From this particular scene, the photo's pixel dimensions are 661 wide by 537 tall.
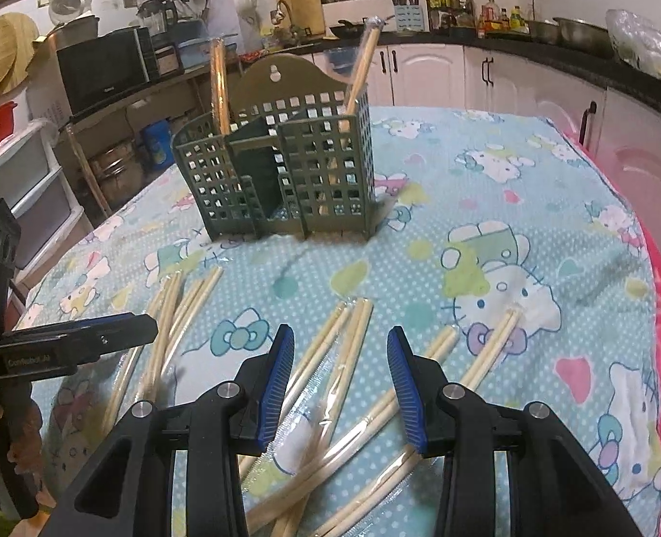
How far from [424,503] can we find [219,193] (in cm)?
28.5

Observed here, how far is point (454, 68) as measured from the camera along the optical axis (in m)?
1.192

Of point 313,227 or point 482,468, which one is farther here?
point 313,227

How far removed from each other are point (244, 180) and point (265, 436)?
0.729 feet

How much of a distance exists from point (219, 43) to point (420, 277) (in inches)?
11.97

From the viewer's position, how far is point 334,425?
14.4cm

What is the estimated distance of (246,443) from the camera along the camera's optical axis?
0.065 m

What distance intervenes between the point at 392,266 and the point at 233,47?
186.6 cm

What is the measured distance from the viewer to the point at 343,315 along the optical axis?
0.198m

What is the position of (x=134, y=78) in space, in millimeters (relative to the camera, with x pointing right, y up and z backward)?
(-749, 705, -754)

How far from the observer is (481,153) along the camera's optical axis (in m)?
0.346

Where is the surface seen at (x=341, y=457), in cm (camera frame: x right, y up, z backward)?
(0.5, -9.5, -12.7)

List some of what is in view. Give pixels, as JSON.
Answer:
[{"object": "green slotted utensil holder", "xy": [285, 171]}]

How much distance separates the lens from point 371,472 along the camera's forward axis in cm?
12.2

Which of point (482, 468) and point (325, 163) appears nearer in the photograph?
point (482, 468)

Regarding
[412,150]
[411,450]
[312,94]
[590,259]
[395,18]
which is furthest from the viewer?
[395,18]

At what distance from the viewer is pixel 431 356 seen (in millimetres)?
163

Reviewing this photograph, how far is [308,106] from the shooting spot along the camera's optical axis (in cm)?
25.1
